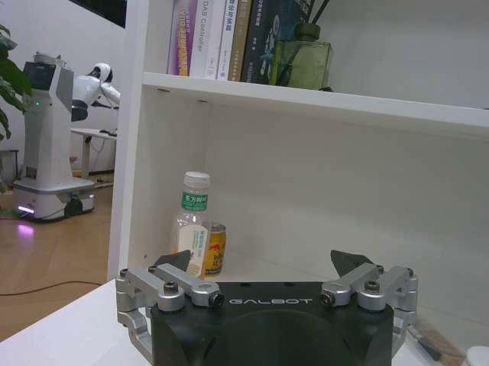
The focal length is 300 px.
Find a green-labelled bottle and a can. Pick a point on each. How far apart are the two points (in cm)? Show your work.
Green-labelled bottle: at (192, 229), depth ≈ 47.1 cm
Can: at (215, 247), depth ≈ 56.1 cm
Offset across the image ≈ 5.3 cm
Depth offset = 56.1 - 47.1 = 9.0 cm
Distance = sqrt(offset across the image^2 + depth offset^2) = sqrt(5.3^2 + 9.0^2) = 10.4 cm
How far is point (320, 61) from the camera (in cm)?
47.2
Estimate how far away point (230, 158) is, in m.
0.681
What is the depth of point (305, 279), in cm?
62.5
